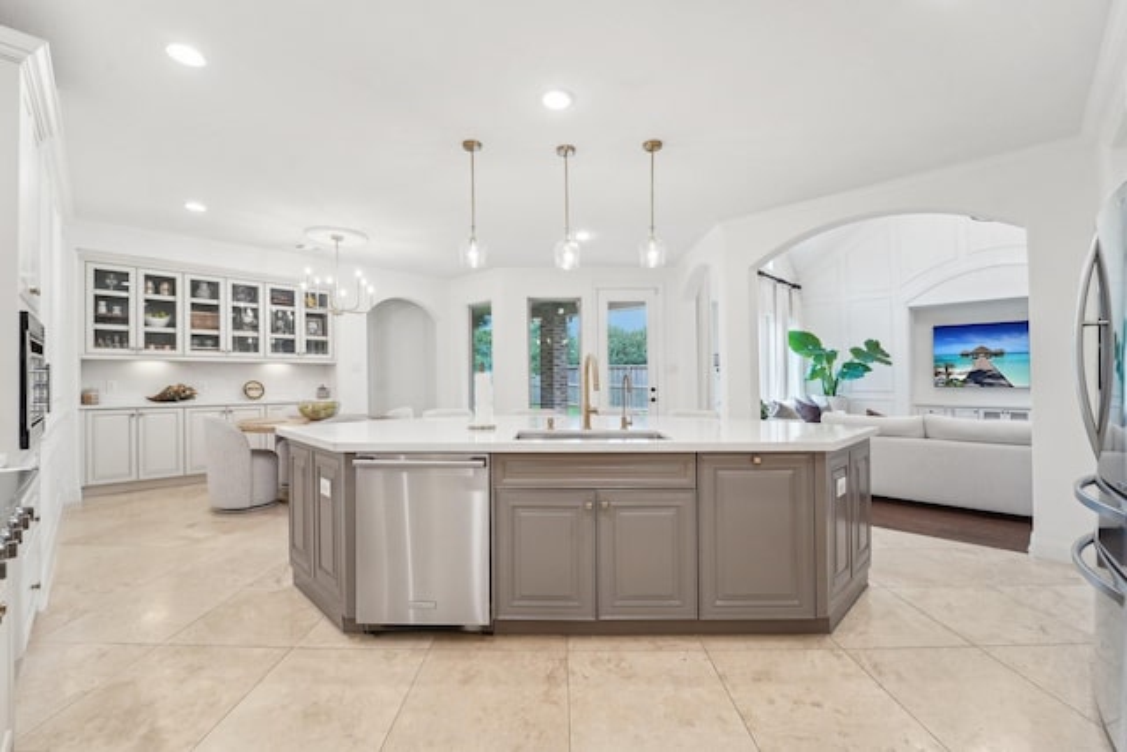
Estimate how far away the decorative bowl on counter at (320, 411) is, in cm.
485.9
